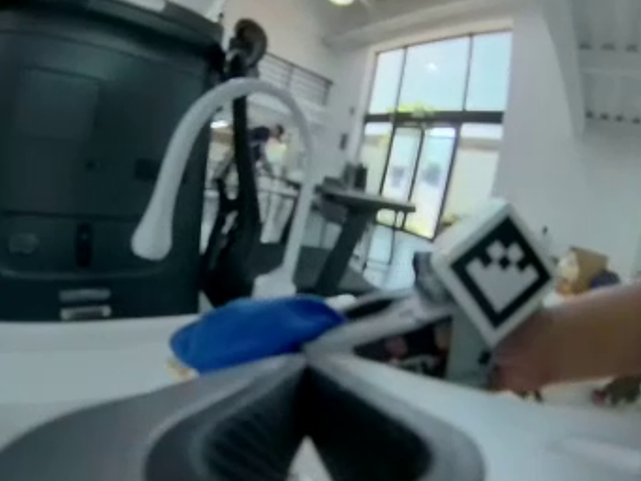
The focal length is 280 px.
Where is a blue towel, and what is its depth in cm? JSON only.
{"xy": [252, 327], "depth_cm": 19.4}
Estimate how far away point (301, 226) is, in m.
0.384
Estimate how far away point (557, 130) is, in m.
3.234
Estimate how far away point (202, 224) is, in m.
0.668
